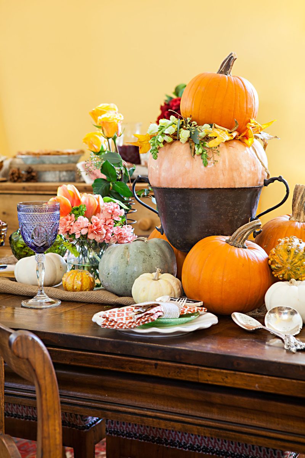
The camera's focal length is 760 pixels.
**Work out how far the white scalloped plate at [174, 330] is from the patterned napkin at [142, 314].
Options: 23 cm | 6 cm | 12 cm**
6 cm

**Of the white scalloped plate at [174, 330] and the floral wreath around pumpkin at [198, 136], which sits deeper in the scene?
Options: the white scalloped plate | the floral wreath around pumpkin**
the floral wreath around pumpkin

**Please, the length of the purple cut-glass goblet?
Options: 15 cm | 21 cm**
21 cm

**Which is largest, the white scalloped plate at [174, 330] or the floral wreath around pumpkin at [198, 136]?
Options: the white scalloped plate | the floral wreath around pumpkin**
the floral wreath around pumpkin

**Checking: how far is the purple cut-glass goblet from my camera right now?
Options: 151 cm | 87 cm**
151 cm

